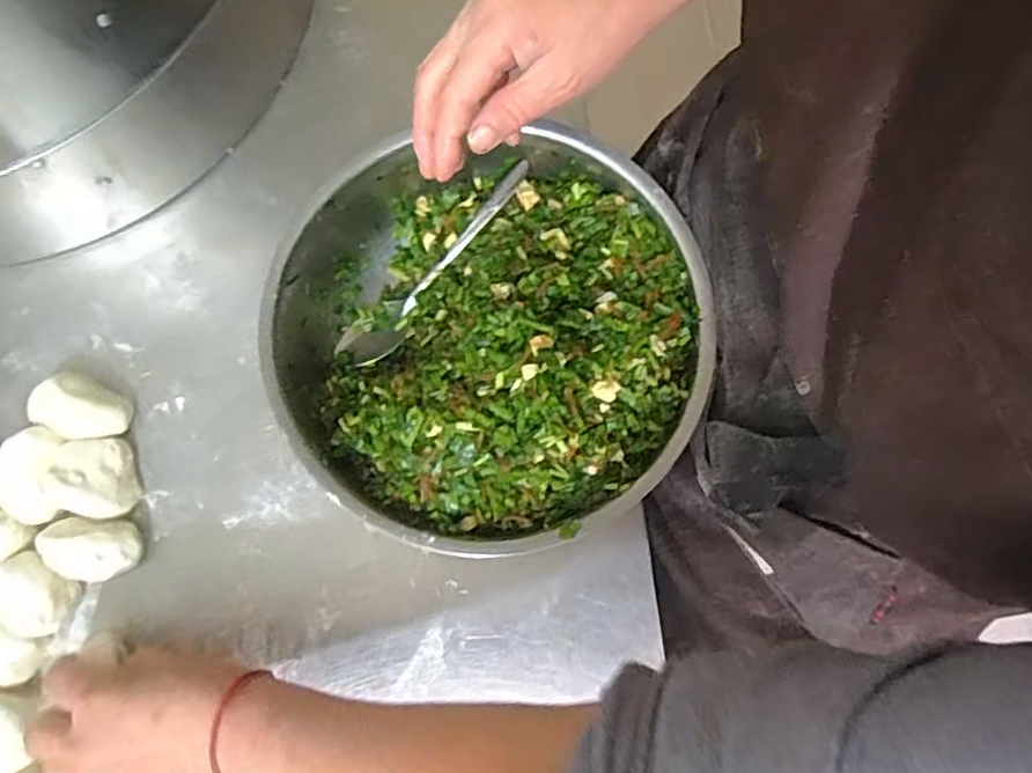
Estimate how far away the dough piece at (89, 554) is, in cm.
41.5
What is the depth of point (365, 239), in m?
0.356
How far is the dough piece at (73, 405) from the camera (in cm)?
43.7
